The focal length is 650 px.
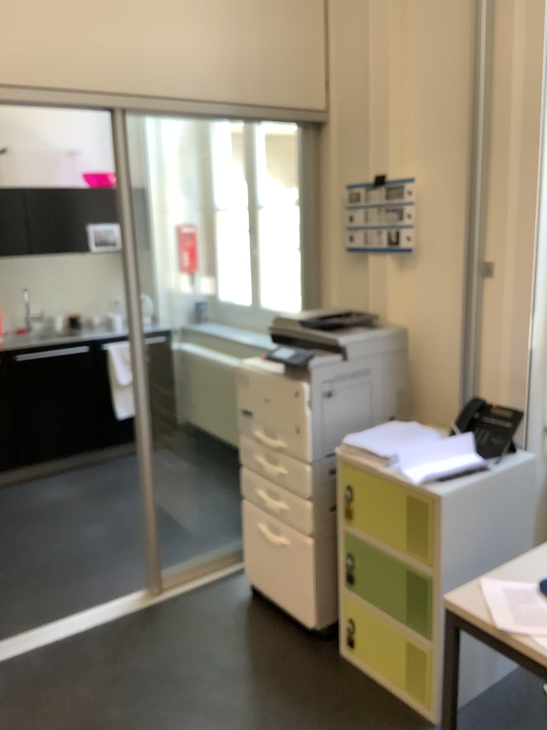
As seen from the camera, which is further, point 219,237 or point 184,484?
point 219,237

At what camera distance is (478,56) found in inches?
86.9

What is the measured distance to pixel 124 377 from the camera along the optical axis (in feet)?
14.9

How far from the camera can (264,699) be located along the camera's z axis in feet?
7.40

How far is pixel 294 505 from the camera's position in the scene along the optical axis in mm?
2526

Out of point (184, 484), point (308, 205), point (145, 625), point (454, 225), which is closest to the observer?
point (454, 225)

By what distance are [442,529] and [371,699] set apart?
721 millimetres

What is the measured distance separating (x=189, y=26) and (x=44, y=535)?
2590 millimetres

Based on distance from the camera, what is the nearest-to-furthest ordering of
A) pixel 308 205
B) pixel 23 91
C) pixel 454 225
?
1. pixel 23 91
2. pixel 454 225
3. pixel 308 205

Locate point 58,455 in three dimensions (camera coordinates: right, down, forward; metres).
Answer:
(-1.44, 0.61, 4.36)

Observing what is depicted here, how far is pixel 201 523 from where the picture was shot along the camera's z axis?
354cm

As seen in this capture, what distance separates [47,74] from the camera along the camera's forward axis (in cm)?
225

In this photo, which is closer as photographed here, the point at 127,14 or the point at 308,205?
the point at 127,14

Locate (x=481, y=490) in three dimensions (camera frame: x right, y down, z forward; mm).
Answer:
(666, 402, 2073)

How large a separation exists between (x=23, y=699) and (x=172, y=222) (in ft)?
11.3

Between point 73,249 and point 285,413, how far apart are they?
8.43ft

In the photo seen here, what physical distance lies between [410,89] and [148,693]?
245 centimetres

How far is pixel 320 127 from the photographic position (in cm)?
296

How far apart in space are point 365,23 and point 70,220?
2.51m

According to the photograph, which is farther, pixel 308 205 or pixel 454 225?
pixel 308 205

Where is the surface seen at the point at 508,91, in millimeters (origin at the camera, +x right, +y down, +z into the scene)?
(801, -931, 2180)

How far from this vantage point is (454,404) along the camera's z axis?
2494mm

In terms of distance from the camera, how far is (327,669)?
238cm
